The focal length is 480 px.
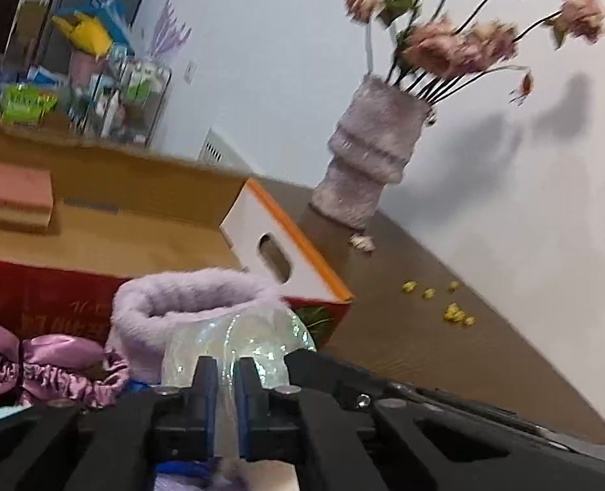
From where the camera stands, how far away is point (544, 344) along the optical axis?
70.3 cm

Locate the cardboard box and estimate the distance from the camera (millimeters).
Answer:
(4,285), 229 millimeters

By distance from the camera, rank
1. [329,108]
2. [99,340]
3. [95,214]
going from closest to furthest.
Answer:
[99,340]
[95,214]
[329,108]

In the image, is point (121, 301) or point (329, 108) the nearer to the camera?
point (121, 301)

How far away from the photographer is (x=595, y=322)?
0.640 metres

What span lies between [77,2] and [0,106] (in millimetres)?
797

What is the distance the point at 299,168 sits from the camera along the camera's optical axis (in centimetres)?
126.8

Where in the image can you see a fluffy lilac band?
(194,301)

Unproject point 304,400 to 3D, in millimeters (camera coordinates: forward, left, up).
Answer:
(102, -1, -34)

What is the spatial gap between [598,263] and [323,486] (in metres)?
0.742

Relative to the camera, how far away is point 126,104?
1.924 metres

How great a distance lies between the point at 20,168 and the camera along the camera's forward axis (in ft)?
1.282

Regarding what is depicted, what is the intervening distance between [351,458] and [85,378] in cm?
19.6

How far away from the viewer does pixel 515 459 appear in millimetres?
71

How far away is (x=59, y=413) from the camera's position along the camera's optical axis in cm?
8.0

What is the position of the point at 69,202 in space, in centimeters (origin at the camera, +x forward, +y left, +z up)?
(43.9, 23.1, 4.5)

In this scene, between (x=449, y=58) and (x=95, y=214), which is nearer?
(x=95, y=214)

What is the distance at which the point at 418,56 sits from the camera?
22.14 inches

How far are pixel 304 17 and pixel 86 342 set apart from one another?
1.310m
